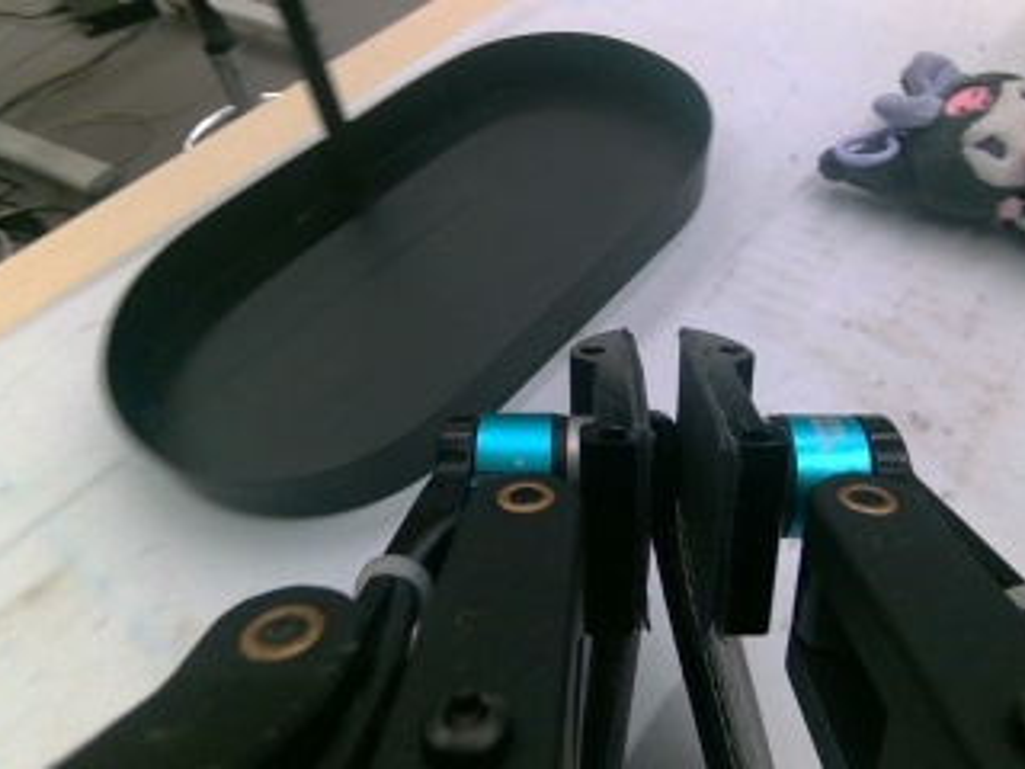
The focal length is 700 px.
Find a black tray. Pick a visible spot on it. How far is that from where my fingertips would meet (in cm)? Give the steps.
Where the fingertips would meet: pixel (652, 430), depth ≈ 11.4 cm
Black tray: pixel (344, 315), depth ≈ 30.4 cm
Ahead = object depth − fingertip depth = 30.4 − 11.4 = 19.0 cm
Right of the fingertips ≈ -11.8 cm
Down from the fingertips ≈ -3.8 cm
Straight-line distance = √(ahead² + right² + down²) = √(19.0² + (-11.8)² + (-3.8)²) = 22.7 cm
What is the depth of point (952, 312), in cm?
29.5
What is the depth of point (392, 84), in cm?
42.6
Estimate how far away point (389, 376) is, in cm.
28.4
